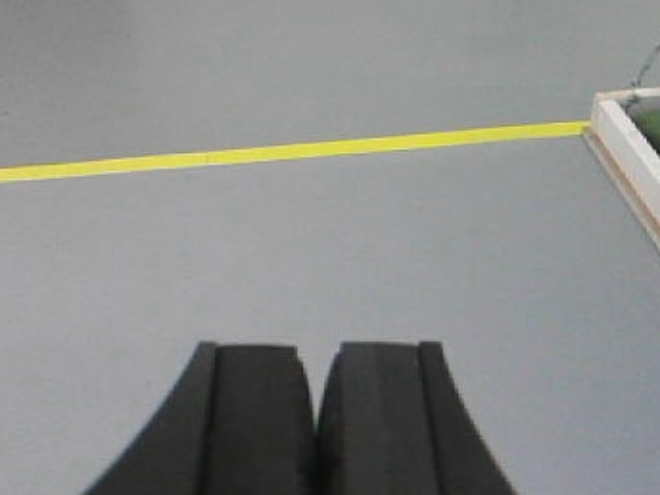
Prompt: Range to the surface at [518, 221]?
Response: around 164.4 cm

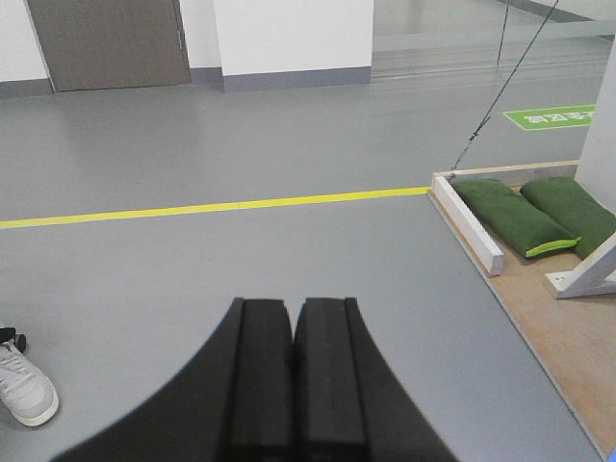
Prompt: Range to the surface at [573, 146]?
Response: around 217.9 cm

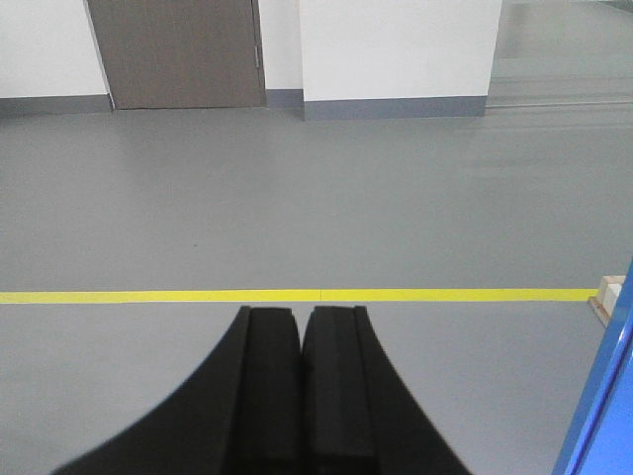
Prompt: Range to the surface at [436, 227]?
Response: around 172.0 cm

